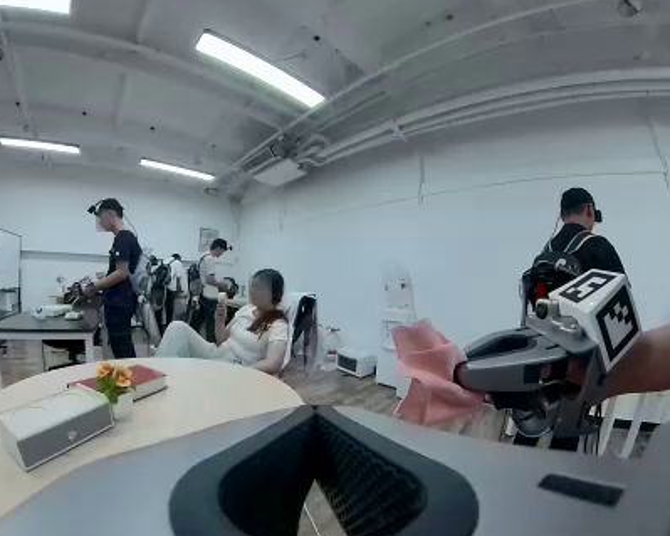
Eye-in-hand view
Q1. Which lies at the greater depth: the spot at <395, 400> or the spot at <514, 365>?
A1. The spot at <395, 400>.

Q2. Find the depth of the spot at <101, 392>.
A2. Roughly 0.43 meters.

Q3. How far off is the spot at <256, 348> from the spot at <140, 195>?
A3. Roughly 4.65 meters.

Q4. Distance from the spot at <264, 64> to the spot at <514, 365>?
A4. Roughly 2.44 meters.

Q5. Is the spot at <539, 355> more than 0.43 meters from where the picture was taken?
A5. No.

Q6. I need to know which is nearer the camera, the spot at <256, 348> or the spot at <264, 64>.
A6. The spot at <256, 348>.

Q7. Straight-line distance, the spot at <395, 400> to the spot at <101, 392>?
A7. Roughly 2.44 meters.

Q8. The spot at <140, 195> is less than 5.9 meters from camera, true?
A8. Yes.

